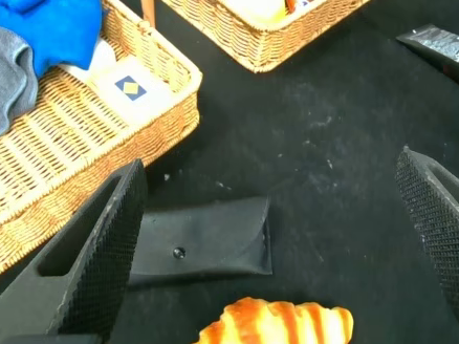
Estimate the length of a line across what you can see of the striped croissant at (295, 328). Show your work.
Real size ≈ 12.3 cm
Edge pixels: (203, 330), (353, 327)
Size in the image = √((353 - 203)² + (330 - 327)²) = 150 px
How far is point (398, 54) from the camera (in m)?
0.48
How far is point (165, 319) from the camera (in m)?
0.28
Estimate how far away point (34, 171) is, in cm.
32.6
